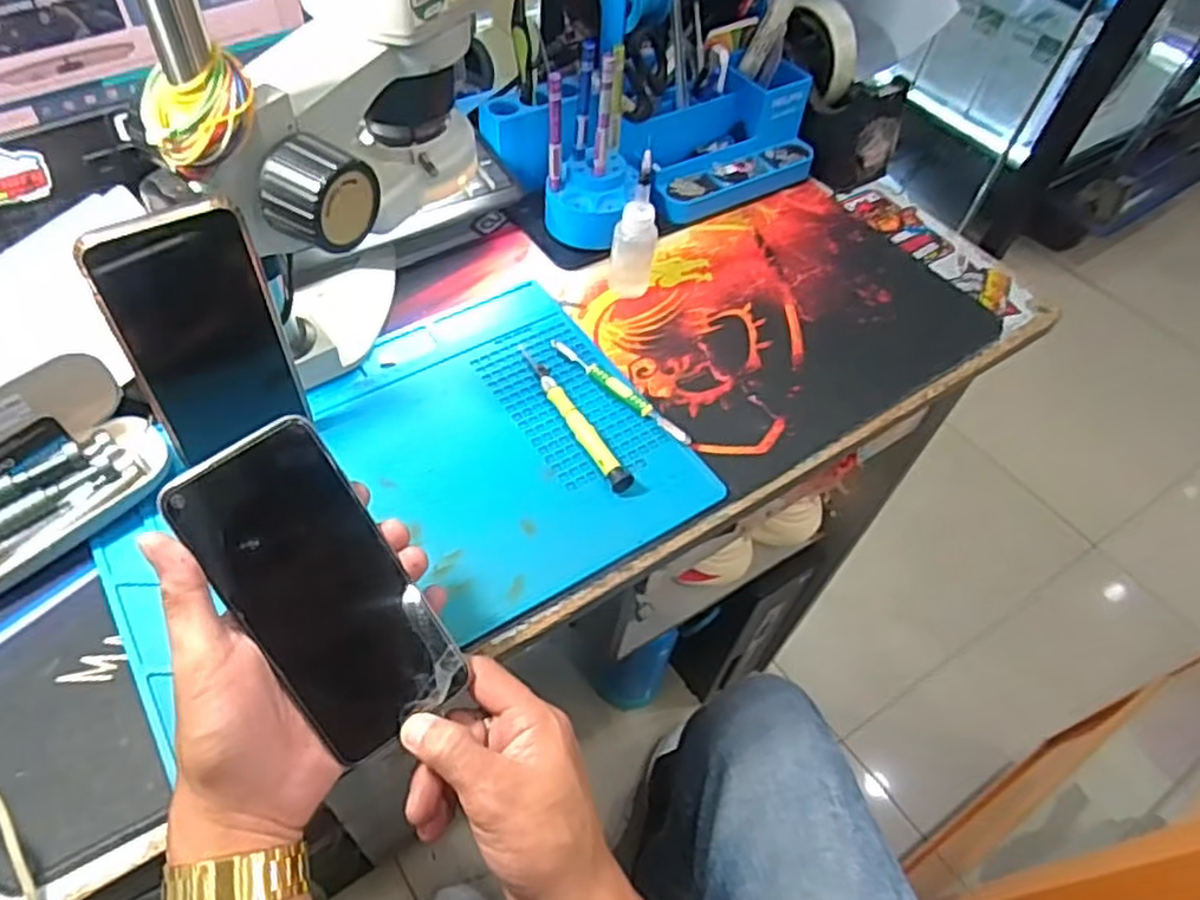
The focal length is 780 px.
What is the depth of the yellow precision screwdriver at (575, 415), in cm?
50.5
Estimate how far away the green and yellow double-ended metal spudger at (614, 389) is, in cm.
52.2
